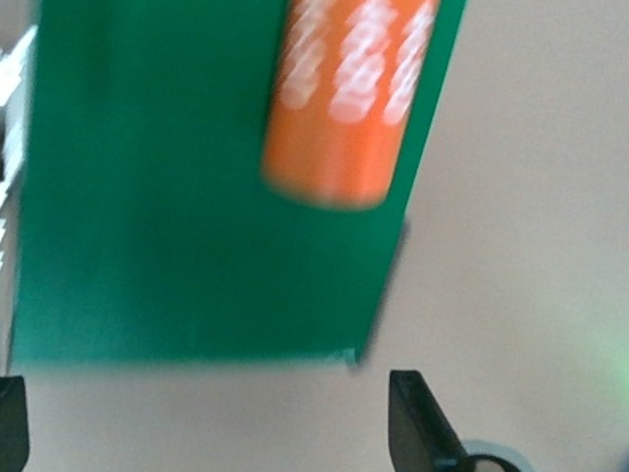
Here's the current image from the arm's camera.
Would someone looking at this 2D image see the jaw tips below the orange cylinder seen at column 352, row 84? yes
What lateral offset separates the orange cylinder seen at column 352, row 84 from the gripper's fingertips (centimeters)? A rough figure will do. 4 right
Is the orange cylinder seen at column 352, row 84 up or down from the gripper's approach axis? up
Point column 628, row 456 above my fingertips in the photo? no
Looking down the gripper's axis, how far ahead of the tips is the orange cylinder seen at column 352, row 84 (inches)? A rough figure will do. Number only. 2
